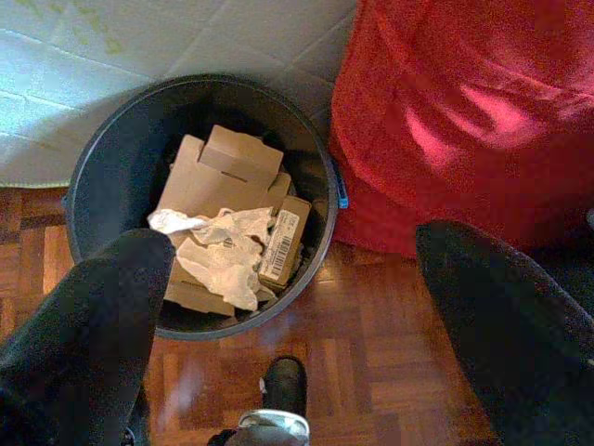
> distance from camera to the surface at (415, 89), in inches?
11.0 in.
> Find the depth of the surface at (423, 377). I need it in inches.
26.9 in.
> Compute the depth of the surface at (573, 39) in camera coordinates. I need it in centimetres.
18.9 cm.
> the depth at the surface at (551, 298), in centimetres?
6.3 cm.
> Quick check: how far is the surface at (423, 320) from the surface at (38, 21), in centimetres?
70.5 cm.
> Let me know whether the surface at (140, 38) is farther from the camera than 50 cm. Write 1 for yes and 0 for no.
0
